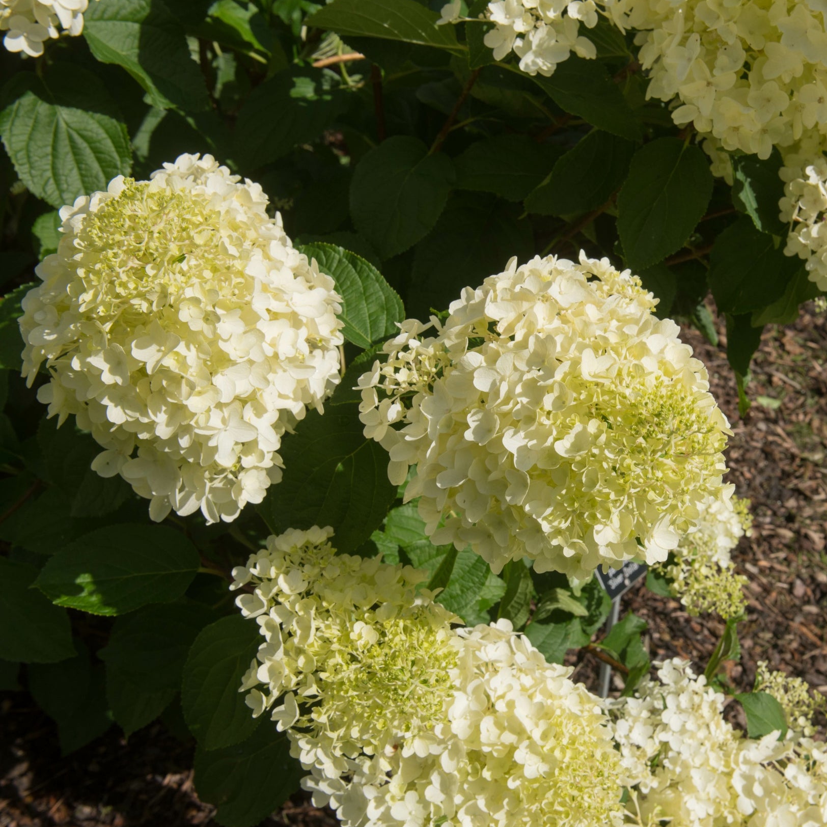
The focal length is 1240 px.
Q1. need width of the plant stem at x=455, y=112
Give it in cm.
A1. Roughly 0.4cm

